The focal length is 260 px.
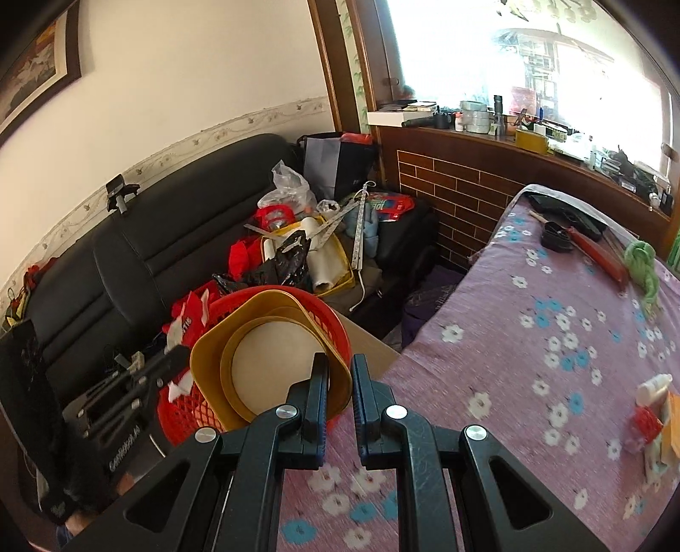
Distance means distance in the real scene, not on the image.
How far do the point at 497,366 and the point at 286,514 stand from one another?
0.765ft

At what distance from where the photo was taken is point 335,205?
0.956m

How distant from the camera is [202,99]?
0.849 m

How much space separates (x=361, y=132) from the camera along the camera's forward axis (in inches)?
46.85

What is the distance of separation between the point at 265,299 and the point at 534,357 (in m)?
0.266

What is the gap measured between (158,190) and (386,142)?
0.971 meters

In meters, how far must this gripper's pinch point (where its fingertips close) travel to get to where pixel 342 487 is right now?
0.120

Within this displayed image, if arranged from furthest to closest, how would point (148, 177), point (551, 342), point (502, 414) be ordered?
point (148, 177) > point (551, 342) > point (502, 414)

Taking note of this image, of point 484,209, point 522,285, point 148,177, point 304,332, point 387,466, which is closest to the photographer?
point 387,466

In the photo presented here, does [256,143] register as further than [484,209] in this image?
Yes

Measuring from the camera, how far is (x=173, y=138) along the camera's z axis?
857mm

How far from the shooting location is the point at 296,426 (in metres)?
0.074

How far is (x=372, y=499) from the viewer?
0.498 feet

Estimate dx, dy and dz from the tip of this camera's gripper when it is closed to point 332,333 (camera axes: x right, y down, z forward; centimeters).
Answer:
(-0.4, 0.1, 11.3)

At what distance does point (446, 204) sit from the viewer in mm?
895

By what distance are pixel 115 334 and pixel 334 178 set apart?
1066 mm

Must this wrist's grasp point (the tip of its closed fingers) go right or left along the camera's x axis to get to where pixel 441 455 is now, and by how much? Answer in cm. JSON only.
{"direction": "right", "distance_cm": 3.1}

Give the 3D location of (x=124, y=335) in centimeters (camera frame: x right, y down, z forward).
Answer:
(-80.9, 16.2, 74.9)

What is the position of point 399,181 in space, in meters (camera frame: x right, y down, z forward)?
(0.283, -0.490, 1.049)

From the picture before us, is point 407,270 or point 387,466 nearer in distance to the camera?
point 387,466

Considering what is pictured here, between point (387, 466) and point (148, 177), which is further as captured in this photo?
point (148, 177)

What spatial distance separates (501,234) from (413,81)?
0.970 m

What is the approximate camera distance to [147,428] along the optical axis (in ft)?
0.359

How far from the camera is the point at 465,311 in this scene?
270 mm

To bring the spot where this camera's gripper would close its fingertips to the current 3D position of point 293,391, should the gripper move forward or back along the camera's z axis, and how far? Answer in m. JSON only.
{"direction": "back", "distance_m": 0.036}

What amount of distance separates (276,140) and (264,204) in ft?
1.218

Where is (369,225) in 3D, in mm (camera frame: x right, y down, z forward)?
(118, -235, 874)
